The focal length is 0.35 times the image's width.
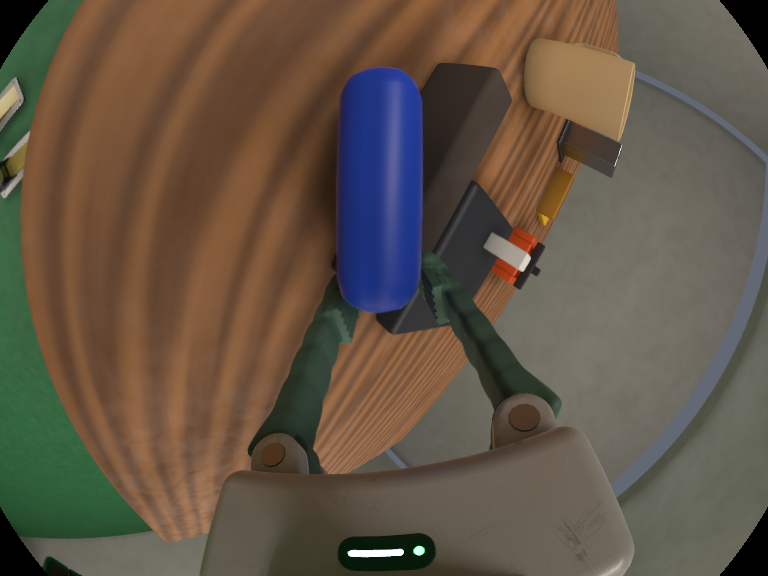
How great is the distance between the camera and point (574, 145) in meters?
0.386

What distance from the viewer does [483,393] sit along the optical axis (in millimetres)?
4235

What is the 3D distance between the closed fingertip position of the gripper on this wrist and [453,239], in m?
0.104

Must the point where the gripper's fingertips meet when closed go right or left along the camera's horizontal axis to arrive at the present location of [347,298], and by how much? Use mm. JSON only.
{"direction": "left", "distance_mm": 20}

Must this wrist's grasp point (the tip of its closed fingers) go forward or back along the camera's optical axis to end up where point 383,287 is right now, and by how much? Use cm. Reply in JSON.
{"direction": "back", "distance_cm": 5.9}

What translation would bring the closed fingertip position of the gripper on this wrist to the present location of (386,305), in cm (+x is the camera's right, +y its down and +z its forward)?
(-0.1, 1.0, -5.4)

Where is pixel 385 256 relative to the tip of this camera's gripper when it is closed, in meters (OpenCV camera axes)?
(-0.002, -0.012, -0.063)

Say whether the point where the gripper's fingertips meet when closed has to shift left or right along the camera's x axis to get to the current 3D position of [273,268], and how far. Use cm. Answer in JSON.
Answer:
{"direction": "left", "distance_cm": 7.8}

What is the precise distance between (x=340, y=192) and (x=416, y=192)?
35 mm

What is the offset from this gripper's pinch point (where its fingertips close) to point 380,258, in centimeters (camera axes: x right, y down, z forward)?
(-0.4, -1.1, -6.3)

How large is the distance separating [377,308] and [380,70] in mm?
115

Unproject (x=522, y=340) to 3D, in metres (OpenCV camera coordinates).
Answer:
(2.268, 0.860, 3.905)

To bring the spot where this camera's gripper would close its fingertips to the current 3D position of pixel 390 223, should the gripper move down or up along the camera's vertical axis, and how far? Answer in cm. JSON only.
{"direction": "up", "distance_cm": 2.5}

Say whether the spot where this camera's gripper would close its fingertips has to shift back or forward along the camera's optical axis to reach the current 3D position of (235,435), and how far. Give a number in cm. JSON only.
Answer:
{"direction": "forward", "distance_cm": 6.6}

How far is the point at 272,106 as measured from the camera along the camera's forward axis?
0.360ft

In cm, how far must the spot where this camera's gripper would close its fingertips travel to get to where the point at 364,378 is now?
24.4

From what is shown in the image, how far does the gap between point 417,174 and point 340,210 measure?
3.9 cm

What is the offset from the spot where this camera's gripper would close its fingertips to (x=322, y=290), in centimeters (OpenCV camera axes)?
(-5.3, 0.4, 4.1)

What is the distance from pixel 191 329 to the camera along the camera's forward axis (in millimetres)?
148

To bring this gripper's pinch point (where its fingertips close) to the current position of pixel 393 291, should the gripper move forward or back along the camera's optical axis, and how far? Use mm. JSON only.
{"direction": "back", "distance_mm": 58}
